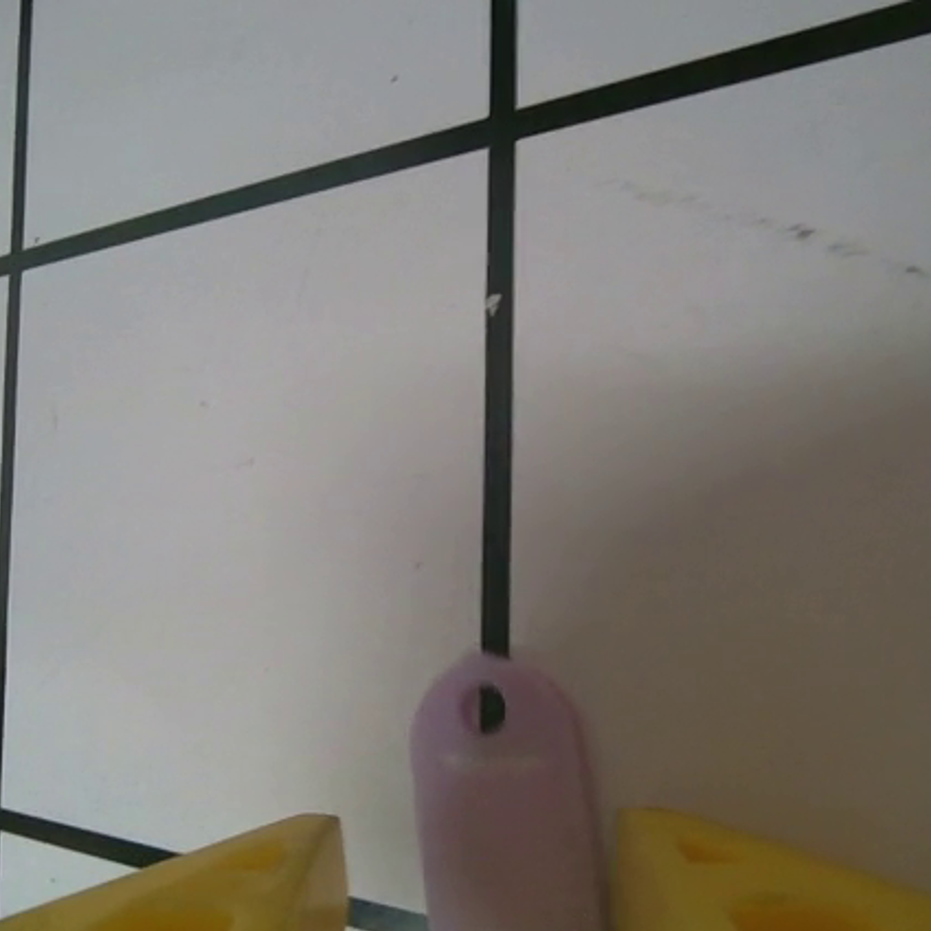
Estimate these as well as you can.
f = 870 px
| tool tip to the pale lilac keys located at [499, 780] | 1 centimetre. |
